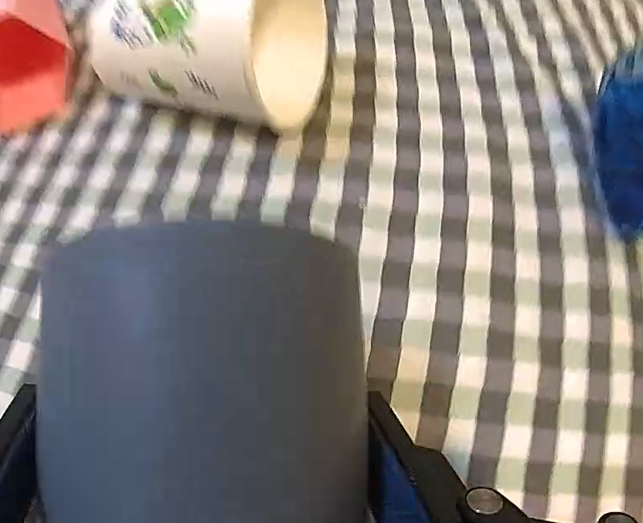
- the spot at pixel (206, 35) minus the spot at pixel (294, 270) depth (millimetres): 74
- distance the spot at pixel (126, 208) to the spot at pixel (206, 35) (millimetres): 75
- the spot at pixel (126, 208) depth value (millimetres): 191
